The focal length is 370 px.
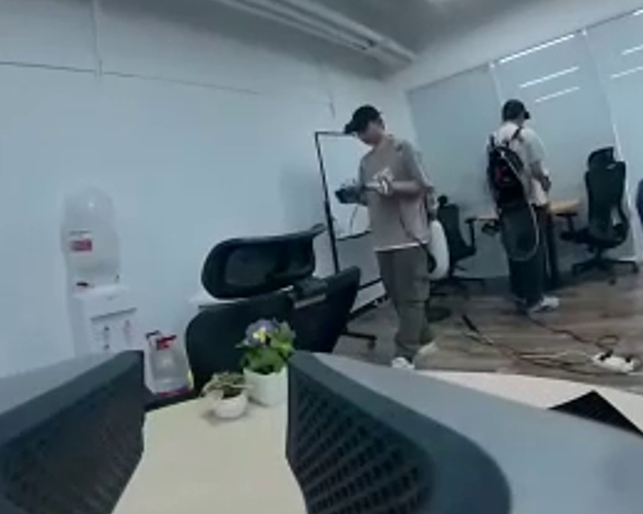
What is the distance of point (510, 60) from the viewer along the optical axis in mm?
3746

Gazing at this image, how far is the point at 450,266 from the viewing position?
4.005 m

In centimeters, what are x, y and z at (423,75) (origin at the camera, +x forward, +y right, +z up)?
(436.1, 134.2, 215.1)

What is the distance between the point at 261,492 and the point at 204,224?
6.981ft

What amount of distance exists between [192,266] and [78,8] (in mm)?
1853

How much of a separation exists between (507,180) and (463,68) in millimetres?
1939

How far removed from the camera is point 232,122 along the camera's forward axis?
2.624 meters

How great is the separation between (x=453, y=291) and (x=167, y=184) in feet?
9.749

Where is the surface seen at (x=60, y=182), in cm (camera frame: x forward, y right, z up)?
(166.6, -138.5, 35.7)

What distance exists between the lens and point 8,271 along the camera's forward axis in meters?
1.468

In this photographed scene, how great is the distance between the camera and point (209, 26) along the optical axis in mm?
2493

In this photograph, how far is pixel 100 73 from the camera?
1.812 meters

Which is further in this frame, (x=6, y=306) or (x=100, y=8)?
(x=100, y=8)

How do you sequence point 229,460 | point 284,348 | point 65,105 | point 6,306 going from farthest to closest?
point 65,105, point 6,306, point 284,348, point 229,460

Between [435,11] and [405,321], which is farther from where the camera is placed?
[435,11]

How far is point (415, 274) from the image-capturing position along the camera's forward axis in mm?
2419

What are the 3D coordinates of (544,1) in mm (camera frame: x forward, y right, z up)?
(3352, 2568, 2518)

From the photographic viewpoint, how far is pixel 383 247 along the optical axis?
2442mm

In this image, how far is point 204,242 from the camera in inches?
94.29

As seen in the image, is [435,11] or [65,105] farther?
[435,11]

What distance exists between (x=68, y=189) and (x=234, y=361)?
1.603 meters

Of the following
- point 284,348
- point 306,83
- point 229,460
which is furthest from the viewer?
point 306,83

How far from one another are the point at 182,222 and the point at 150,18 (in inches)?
58.59
